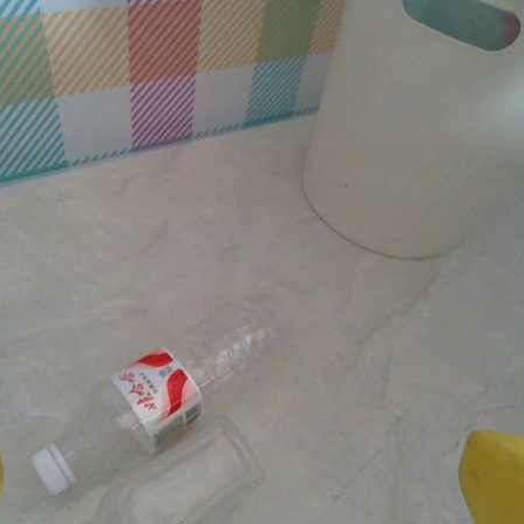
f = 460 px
Query: Would tapping the green-capped bottle seen at (181,485) from the left move it closer to the middle of the image?
Result: yes
Query: With col = 1 - int(2 * x / width), which index would the green-capped bottle seen at (181,485) get, column 1 or column 0?
Result: column 1
